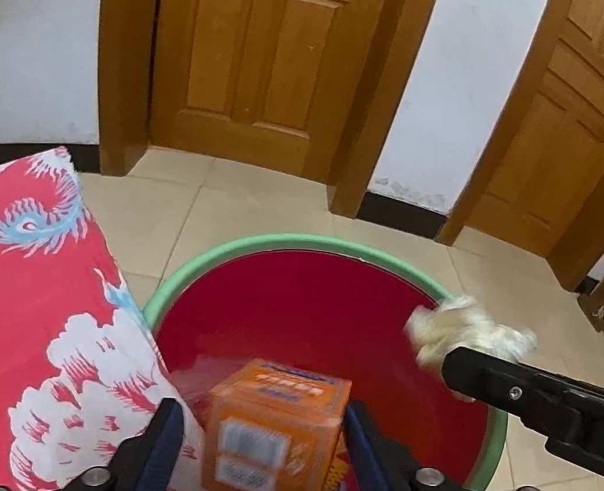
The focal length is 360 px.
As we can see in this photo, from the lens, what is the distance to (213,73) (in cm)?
124.7

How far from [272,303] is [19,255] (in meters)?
0.213

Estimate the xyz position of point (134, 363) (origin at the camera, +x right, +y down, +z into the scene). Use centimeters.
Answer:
(-7.9, 5.4, 15.0)

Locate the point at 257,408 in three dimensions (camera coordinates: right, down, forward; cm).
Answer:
(-1.3, 5.0, 10.1)

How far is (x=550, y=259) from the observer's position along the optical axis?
5.452 ft

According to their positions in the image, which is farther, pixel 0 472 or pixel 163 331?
pixel 163 331

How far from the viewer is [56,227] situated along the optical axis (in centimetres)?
20.8

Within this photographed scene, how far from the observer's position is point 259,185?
1372 mm

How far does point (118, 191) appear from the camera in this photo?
3.798ft

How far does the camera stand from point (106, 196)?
1.123m

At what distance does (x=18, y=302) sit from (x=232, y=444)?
0.154 metres

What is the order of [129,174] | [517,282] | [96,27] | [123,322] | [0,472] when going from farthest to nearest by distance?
1. [517,282]
2. [129,174]
3. [96,27]
4. [123,322]
5. [0,472]

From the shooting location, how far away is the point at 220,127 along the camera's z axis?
1378 mm

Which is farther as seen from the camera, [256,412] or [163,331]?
[163,331]

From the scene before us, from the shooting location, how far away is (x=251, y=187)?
1345mm

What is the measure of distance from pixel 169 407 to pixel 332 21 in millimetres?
1331

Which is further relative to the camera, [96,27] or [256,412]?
[96,27]

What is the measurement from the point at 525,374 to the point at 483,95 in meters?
1.200

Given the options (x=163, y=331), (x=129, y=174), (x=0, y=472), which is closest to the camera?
(x=0, y=472)

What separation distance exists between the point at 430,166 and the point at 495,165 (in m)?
0.264

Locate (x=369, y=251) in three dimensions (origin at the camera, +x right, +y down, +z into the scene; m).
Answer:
(0.057, 0.004, 0.297)

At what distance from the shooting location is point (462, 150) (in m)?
1.169

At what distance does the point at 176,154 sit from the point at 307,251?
4.292 ft
